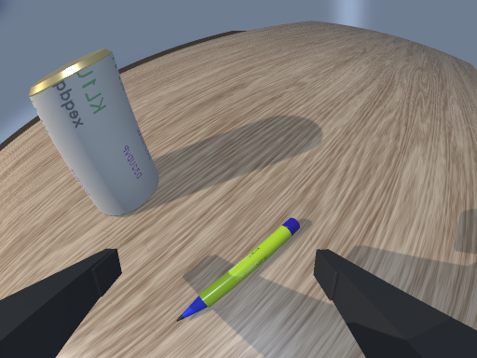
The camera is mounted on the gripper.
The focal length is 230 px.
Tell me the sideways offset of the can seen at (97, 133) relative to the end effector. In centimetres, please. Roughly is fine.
left 8 centimetres
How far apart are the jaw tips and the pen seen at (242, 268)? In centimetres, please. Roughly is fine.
2 centimetres
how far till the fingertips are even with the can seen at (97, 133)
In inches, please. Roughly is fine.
1 inch
